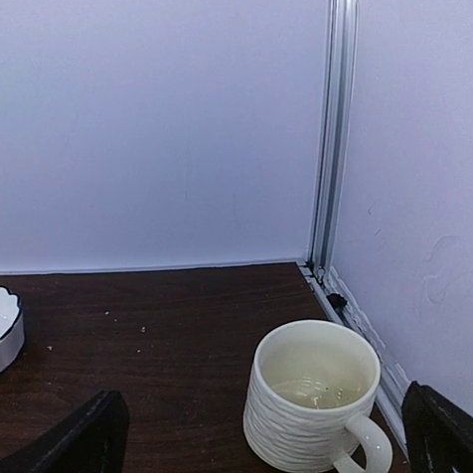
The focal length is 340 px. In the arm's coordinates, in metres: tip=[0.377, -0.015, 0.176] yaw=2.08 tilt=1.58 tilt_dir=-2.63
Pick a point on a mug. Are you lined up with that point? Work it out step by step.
Mug: pixel (316, 373)
Going straight down, the gripper lands: below the picture
Error right in the picture ~ 0.049 m
Error up in the picture ~ 0.142 m
Picture right, in the arm's axes = (cos(yaw), sin(yaw)) = (cos(2.08), sin(2.08)) = (-0.487, 0.873)
Picture up, in the arm's axes = (-sin(yaw), cos(yaw)) = (-0.873, -0.487)
Move = error right * picture right + error up * picture up = 0.049 * (-0.487, 0.873) + 0.142 * (-0.873, -0.487) = (-0.148, -0.026) m
Goal = tip + move = (0.377, -0.015) + (-0.148, -0.026) = (0.229, -0.041) m
Distance to move = sqrt((-0.148)**2 + (-0.026)**2) = 0.150 m
Lined up (within 0.02 m)? 0.150 >= 0.02, so no
